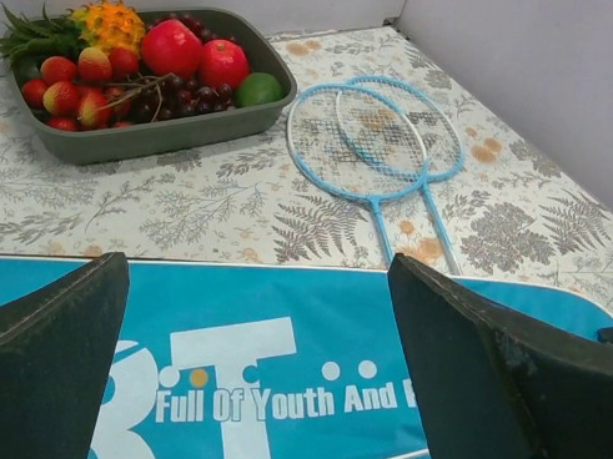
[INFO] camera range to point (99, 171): 56 cm
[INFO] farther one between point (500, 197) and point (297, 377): point (500, 197)
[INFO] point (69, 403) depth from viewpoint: 10 cm
